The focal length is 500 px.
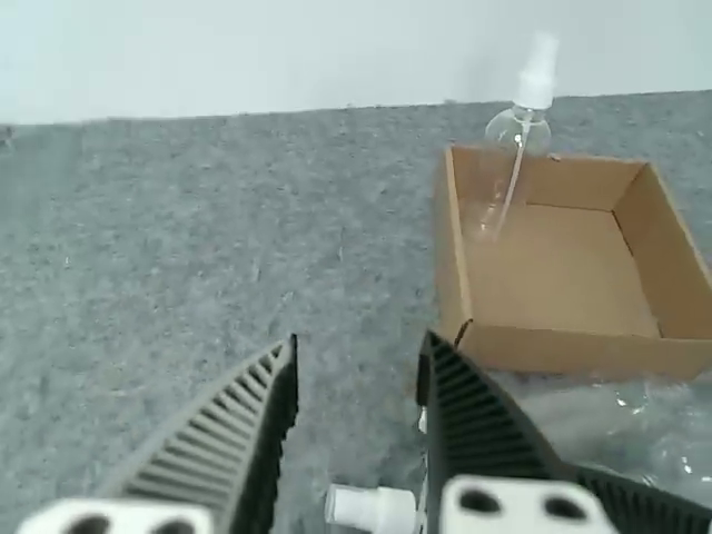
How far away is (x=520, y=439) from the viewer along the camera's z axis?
0.299 feet

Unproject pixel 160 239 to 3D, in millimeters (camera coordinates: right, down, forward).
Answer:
(-151, -24, 389)

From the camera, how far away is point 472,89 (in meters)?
0.54

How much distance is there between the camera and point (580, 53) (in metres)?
0.54

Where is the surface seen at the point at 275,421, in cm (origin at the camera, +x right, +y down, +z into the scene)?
(-1.7, 3.1, 10.5)

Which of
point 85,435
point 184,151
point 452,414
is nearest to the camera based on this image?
point 452,414

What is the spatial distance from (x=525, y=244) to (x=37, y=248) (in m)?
0.38

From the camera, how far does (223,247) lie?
1.271 feet

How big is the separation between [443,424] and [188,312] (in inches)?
11.39

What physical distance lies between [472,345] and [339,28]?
1.116 feet

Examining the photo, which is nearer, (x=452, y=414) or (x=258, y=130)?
(x=452, y=414)

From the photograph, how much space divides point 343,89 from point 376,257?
0.738 ft

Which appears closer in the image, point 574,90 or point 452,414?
point 452,414

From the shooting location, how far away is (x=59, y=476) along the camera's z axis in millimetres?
281

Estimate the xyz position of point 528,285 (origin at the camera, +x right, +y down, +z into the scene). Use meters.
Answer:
(0.132, 0.011, 0.384)

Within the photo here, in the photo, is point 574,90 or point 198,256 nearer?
point 198,256

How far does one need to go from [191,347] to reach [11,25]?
1.111 ft

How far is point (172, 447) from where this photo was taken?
8.8 centimetres

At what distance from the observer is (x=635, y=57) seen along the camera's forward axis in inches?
21.37

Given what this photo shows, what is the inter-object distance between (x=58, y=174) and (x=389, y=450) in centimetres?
35.5

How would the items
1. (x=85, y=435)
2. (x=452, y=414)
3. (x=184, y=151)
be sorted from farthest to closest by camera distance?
1. (x=184, y=151)
2. (x=85, y=435)
3. (x=452, y=414)

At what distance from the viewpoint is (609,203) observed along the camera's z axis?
1.418ft

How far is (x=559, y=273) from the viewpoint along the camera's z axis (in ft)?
1.29
